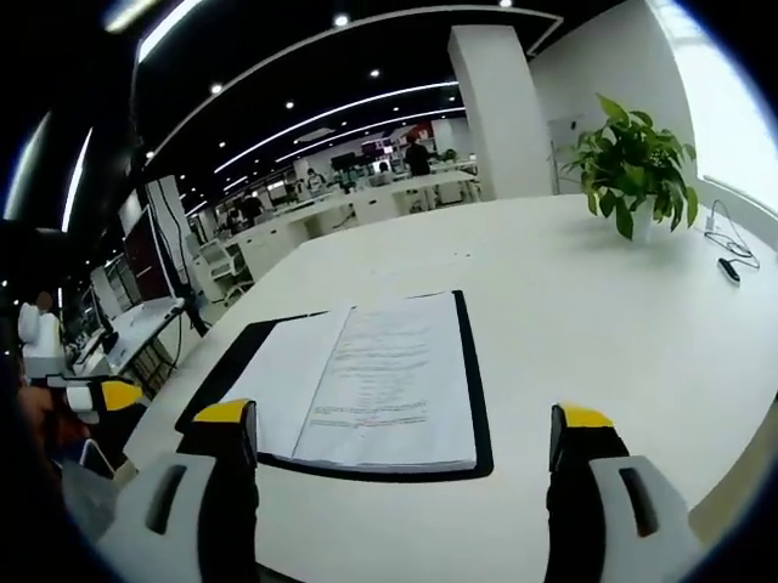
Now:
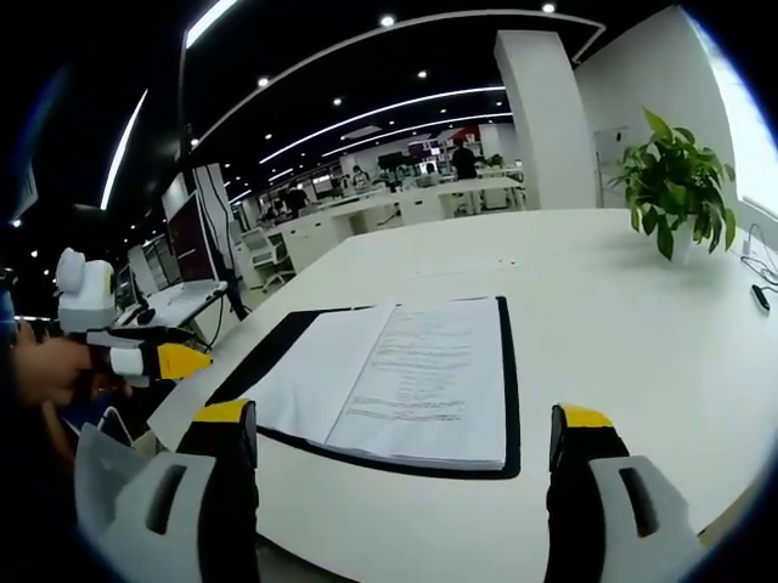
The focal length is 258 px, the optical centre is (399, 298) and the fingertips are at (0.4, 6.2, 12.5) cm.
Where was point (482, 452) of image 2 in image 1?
[451, 452]
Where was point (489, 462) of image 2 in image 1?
[459, 462]
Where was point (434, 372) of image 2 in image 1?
[394, 373]
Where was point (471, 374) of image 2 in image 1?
[432, 373]
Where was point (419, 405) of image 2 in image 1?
[382, 409]
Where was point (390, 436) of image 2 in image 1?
[356, 444]
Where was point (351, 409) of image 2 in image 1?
[314, 420]
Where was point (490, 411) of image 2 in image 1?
[454, 409]
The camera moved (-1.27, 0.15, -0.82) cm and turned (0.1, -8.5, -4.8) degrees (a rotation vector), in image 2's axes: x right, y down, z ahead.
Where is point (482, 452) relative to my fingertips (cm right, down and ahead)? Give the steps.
In image 1: (451, 452)
Lens distortion: too large to triangulate
Depth ≈ 19.2 cm
Right of the camera ≈ 7.5 cm
Down from the camera ≈ 13.8 cm
From the fingertips = (right, down, depth) - fingertips = (7.5, 13.8, 19.2) - (0.4, 6.2, 12.5) = (7.1, 7.6, 6.7) cm
Would the fingertips close on that exact spot? no
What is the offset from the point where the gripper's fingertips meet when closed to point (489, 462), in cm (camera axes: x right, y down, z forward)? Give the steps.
In image 1: (459, 462)
Lens distortion: too large to triangulate
Depth ≈ 18.2 cm
Right of the camera ≈ 7.9 cm
Down from the camera ≈ 14.3 cm
From the fingertips = (right, down, depth) - fingertips = (7.9, 14.3, 18.2) - (0.4, 6.2, 12.5) = (7.5, 8.1, 5.7) cm
Would the fingertips close on that exact spot? no
